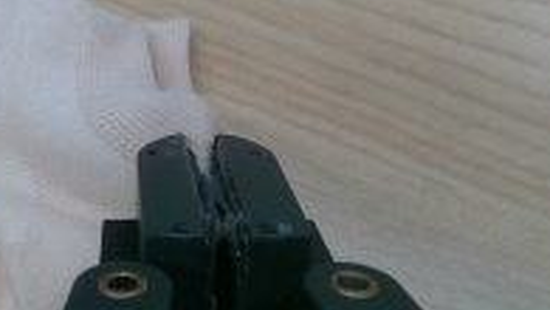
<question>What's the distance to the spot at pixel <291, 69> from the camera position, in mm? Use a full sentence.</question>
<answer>From where the picture was taken, the spot at pixel <291, 69> is about 150mm away.</answer>
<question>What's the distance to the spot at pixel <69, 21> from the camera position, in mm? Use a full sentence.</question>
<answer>From where the picture was taken, the spot at pixel <69, 21> is about 131mm away.</answer>
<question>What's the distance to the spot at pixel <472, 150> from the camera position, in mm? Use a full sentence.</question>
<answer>From where the picture was taken, the spot at pixel <472, 150> is about 137mm away.</answer>
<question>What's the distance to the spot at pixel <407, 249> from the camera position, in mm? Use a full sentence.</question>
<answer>From where the picture was taken, the spot at pixel <407, 249> is about 125mm away.</answer>
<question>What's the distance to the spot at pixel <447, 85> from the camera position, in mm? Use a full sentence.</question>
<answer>From where the picture was taken, the spot at pixel <447, 85> is about 146mm away.</answer>
